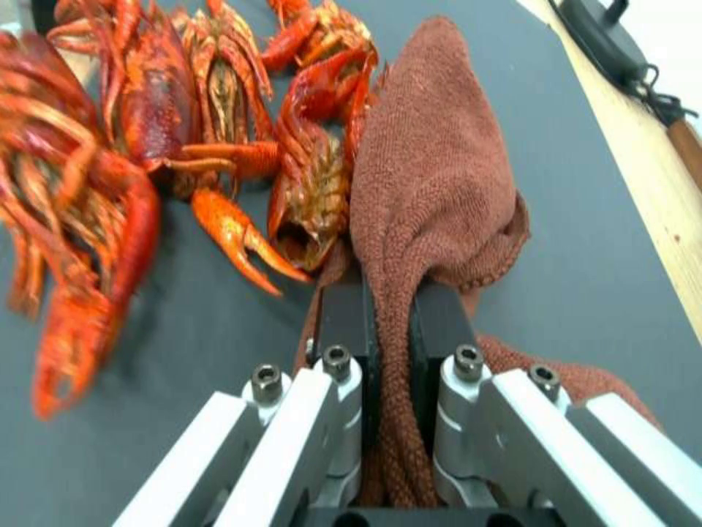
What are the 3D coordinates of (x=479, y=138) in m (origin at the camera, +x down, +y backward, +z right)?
(-0.041, -0.152, 0.054)

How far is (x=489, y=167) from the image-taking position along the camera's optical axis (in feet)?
0.48

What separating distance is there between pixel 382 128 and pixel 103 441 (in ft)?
0.41

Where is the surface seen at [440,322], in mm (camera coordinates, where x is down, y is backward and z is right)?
(12, -103, 25)

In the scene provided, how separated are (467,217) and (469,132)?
0.03 meters

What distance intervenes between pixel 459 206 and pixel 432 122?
0.098 ft

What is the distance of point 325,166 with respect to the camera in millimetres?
151

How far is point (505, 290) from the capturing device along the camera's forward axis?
216mm

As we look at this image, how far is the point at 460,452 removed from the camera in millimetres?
90

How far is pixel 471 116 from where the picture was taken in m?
0.15

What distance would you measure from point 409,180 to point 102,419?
119mm

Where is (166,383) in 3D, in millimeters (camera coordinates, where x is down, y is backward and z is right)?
(30, -121, -63)

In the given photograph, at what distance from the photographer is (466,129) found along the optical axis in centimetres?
15.0

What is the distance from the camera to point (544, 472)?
65mm

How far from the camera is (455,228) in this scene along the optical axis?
13.2cm

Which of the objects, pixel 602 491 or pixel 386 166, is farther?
pixel 386 166

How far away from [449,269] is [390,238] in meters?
0.03

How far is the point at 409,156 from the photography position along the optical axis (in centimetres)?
13.4
